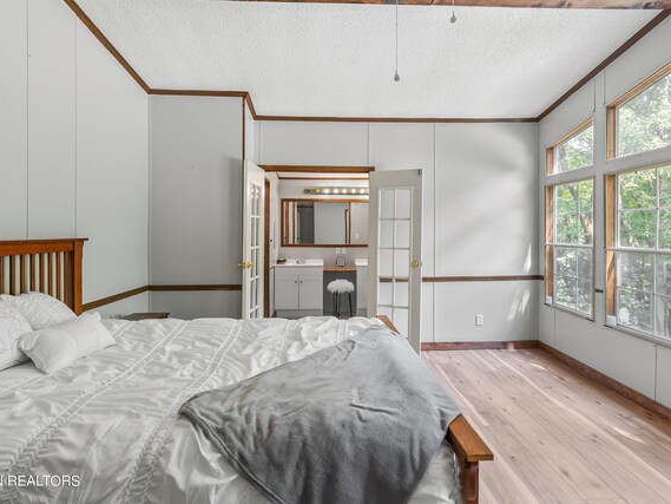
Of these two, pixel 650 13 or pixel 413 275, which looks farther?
pixel 413 275

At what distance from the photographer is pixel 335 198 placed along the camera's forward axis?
20.4 feet

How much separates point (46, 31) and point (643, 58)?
4.07 meters

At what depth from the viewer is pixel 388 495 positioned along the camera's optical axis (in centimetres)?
100

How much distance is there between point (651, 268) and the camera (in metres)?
2.62

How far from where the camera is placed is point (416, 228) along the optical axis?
3.80 m

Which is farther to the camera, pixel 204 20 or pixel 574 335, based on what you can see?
pixel 574 335

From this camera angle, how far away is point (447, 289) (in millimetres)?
4142

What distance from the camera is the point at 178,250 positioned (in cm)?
365

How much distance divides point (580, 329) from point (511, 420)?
1527 mm

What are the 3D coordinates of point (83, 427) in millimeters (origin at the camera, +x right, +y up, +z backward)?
(-734, -513, -1073)

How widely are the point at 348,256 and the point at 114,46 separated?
4.25 meters

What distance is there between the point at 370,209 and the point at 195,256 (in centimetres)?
191

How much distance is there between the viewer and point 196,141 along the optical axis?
363 cm

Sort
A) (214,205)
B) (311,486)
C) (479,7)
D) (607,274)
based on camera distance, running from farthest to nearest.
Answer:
(214,205), (607,274), (479,7), (311,486)

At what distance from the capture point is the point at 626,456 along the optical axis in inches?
79.9

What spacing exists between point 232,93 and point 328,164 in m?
1.22

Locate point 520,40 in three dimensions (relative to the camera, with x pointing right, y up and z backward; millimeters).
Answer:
(1394, 1586, -2608)

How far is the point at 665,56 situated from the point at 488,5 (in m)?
1.45

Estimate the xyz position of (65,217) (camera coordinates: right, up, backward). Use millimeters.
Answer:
(-1760, 224, -2409)

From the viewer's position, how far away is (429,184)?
4.11m

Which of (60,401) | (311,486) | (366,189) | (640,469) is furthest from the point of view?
(366,189)

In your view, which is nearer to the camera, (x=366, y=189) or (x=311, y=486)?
(x=311, y=486)
